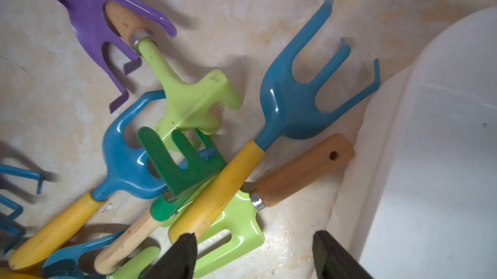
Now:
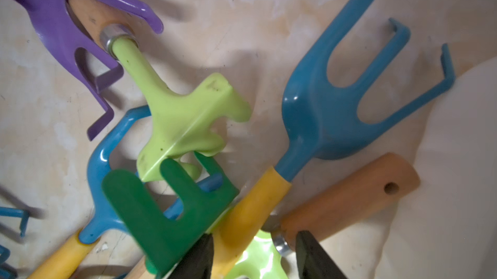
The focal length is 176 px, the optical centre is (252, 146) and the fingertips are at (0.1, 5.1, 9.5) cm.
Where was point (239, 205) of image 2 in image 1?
[226, 167]
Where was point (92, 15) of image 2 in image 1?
[126, 21]
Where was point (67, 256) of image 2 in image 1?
[80, 210]
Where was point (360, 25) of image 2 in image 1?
[321, 41]
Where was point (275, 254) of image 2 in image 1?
[251, 210]
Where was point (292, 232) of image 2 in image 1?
[265, 189]
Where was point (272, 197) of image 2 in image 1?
[250, 161]
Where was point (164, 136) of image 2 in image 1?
[175, 113]
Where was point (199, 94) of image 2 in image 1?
[204, 83]
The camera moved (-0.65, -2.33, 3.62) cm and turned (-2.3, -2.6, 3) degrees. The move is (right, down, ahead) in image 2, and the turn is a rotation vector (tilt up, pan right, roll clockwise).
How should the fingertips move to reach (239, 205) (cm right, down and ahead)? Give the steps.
Match in image 1: (226, 167)
Lens distortion: small
Without the rotation = (226, 167) rotated by (2.3, 2.6, -3) degrees = (235, 161)
Shift in y = 161 - 205 = -44 px
Pixels from centre = 161 - 146 = 15 px
Depth = (focal length × move down - pixels from centre × move ahead) / shift = (176 × (-2.33) - 15 × 3.62) / (-44) = (-410.08 - 54.3) / (-44) = -464.38 / (-44) = 10.6 cm
Right of the camera ≈ -0.8 cm
Down from the camera ≈ 3.3 cm
From the fingertips = (right, down, depth) - fingertips = (-0.8, 3.3, 10.6) - (0.1, 5.1, 9.5) = (-0.9, -1.8, 1.1) cm
Between the fingers? no
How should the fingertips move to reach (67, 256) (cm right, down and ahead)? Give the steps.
Match in image 1: (80, 210)
Lens distortion: small
Without the rotation = (80, 210) rotated by (2.3, 2.6, -3) degrees = (100, 208)
Shift in y = 208 - 256 = -48 px
Pixels from centre = 208 - 146 = 62 px
Depth = (focal length × move down - pixels from centre × move ahead) / shift = (176 × (-2.33) - 62 × 3.62) / (-48) = (-410.08 - 224.44) / (-48) = -634.52 / (-48) = 13.2 cm
Right of the camera ≈ -13.9 cm
Down from the camera ≈ 7.7 cm
From the fingertips = (right, down, depth) - fingertips = (-13.9, 7.7, 13.2) - (0.1, 5.1, 9.5) = (-14.0, 2.6, 3.7) cm
Between the fingers? no
